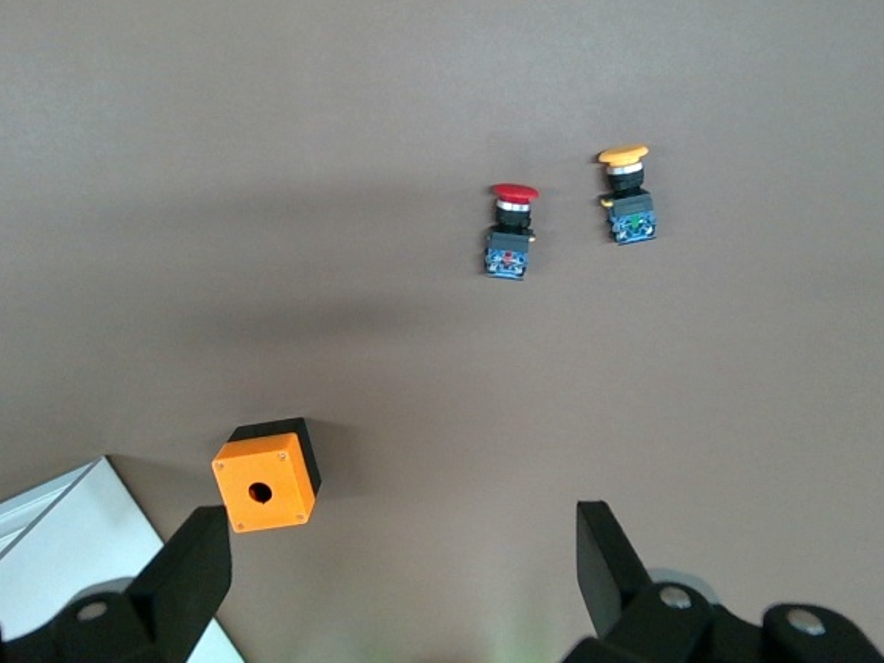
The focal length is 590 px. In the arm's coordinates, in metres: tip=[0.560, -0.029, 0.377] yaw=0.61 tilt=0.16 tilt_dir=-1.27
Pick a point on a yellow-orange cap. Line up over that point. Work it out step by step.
Yellow-orange cap: pixel (626, 155)
Going straight down, the gripper lands at: (445, 254)
Error right in the picture ≈ 0.148 m
Error up in the picture ≈ 0.087 m
Picture right, in the arm's axes = (cos(yaw), sin(yaw)) = (cos(0.61), sin(0.61)) = (0.820, 0.573)
Picture up, in the arm's axes = (-sin(yaw), cos(yaw)) = (-0.573, 0.820)
Move = error right × picture right + error up × picture up = 0.148 × (0.820, 0.573) + 0.087 × (-0.573, 0.820) = (0.072, 0.156) m
Target = tip + move = (0.560, -0.029) + (0.072, 0.156) = (0.632, 0.127) m
Distance to move = √(0.072² + 0.156²) = 0.172 m
Lined up to begin with (within 0.02 m)? 0.172 ≥ 0.02, so no
